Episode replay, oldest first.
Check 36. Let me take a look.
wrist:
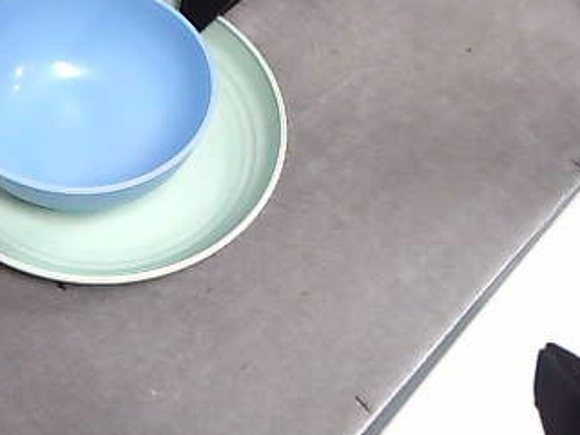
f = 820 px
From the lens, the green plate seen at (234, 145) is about 46.3cm away.
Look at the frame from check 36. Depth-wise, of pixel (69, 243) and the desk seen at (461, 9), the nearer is pixel (69, 243).
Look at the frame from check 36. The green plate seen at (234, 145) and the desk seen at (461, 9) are 21.8cm apart.
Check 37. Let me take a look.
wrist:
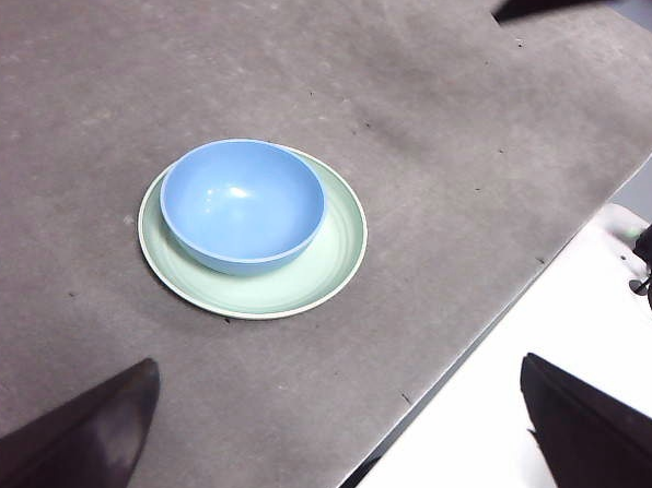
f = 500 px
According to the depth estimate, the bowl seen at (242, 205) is 47.6cm from the camera.
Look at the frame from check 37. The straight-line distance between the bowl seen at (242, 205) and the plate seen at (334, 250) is 9.9cm.
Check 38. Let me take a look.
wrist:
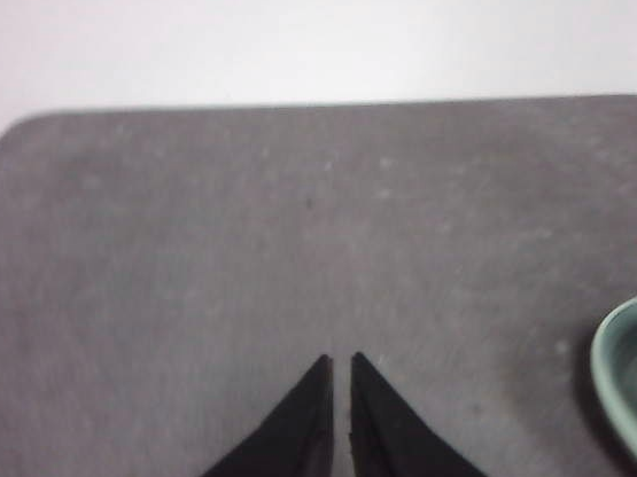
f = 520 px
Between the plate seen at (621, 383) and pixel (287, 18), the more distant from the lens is pixel (287, 18).
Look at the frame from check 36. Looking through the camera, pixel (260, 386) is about 40.0cm away.
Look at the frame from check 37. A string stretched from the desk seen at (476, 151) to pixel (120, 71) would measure 42.2cm.
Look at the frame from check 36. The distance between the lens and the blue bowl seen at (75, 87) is 46.2cm.
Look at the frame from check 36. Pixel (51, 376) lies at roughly 38.1cm from the camera.
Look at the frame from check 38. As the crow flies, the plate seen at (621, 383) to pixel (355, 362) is 26.0cm.
